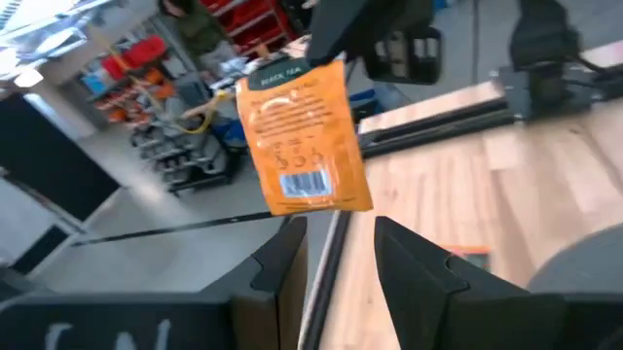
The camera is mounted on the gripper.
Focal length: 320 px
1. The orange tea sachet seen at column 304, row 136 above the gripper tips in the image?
Yes
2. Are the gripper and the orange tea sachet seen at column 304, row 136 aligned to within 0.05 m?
Yes
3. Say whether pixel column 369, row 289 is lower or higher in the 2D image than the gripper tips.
Lower
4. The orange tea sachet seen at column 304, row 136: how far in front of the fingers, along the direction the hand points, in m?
Approximately 0.05 m
